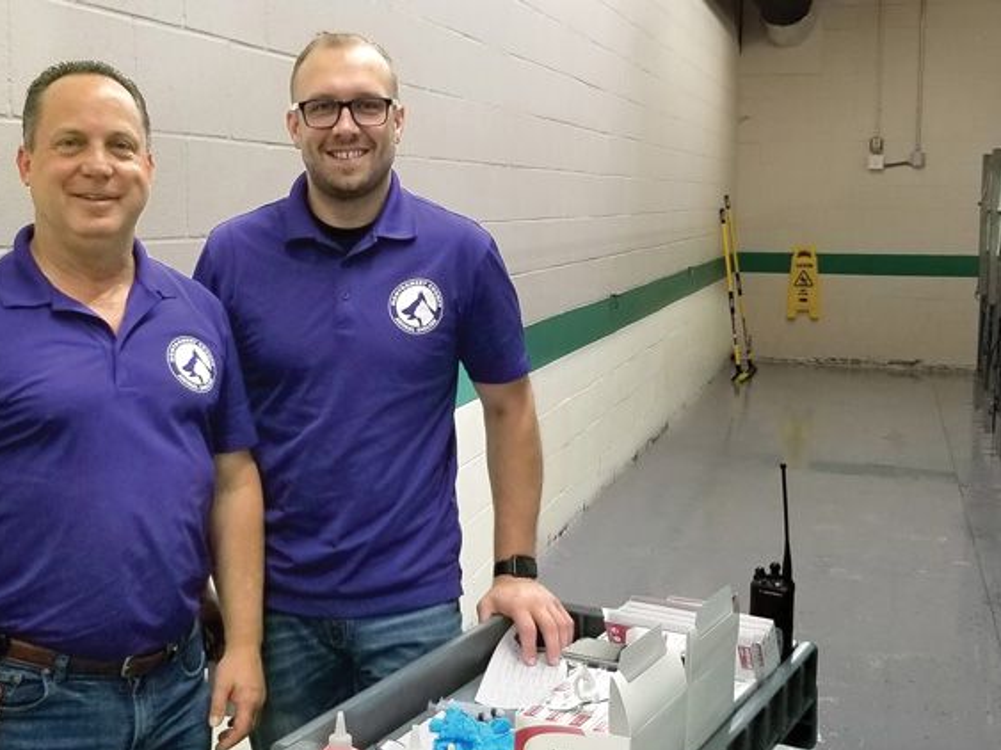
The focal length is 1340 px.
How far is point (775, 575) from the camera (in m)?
2.00
